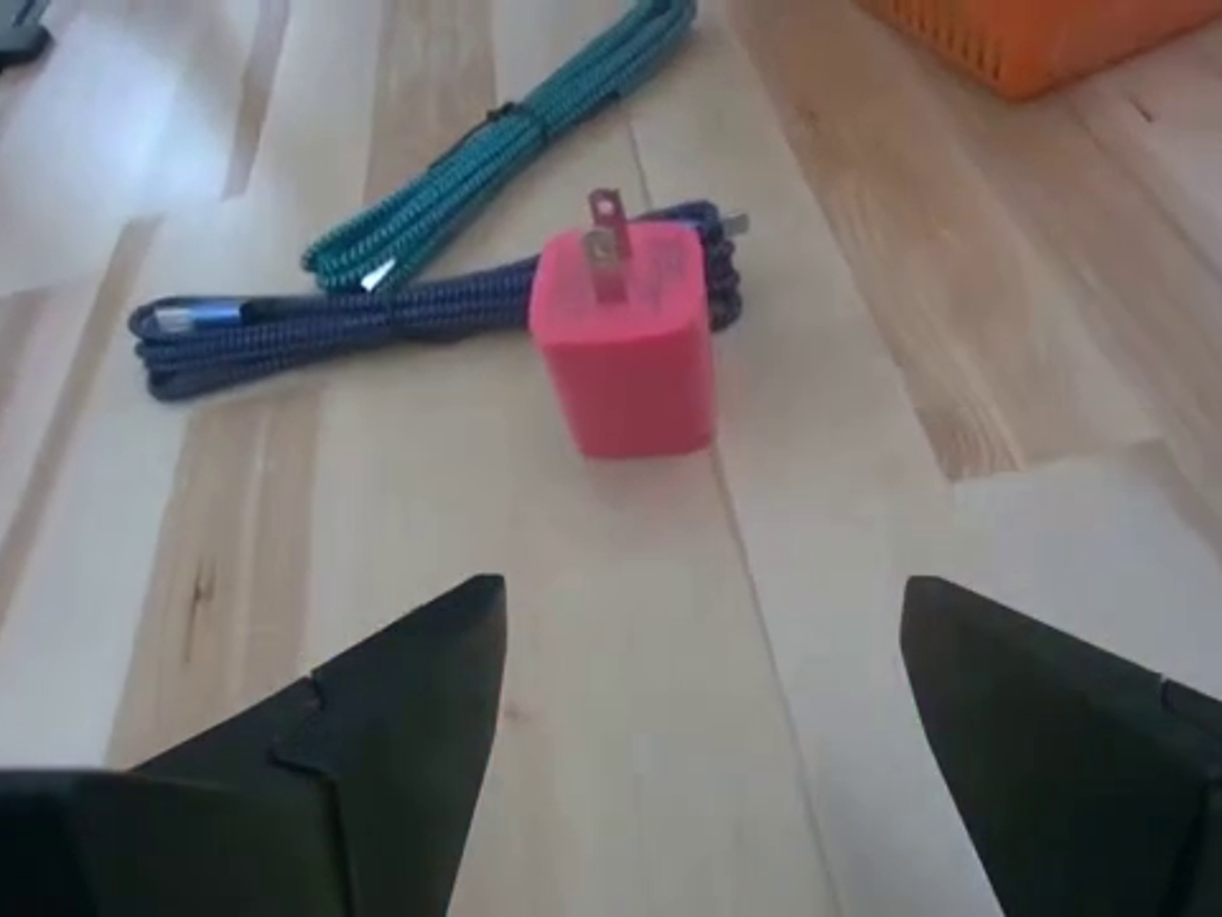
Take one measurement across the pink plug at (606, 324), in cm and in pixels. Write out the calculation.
Physical size: about 3.5 cm
Endpoints: (530, 330), (708, 318)
Apparent size = sqrt((708 - 530)^2 + (330 - 318)^2) = 178 px
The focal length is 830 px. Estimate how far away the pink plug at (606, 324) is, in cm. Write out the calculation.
Depth = focal length * physical size / apparent size = 830 * 3.5 / 178 = 16.3 cm
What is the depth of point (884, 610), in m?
0.154
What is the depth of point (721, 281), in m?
0.199
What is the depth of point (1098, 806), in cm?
6.9
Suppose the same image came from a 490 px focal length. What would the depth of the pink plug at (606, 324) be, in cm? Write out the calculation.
Depth = focal length * physical size / apparent size = 490 * 3.5 / 178 = 9.6 cm
